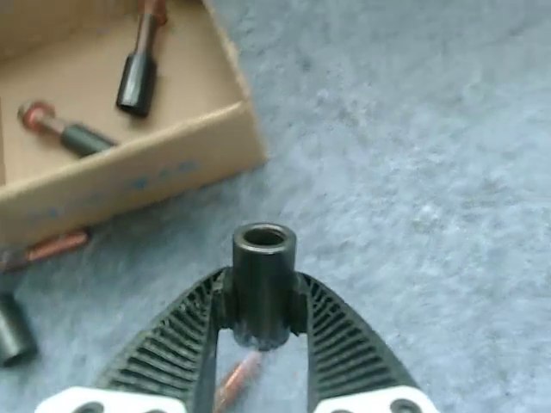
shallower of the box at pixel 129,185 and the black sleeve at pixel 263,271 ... the black sleeve
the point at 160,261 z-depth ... 20 cm
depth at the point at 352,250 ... 18 cm
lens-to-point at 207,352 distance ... 9 cm
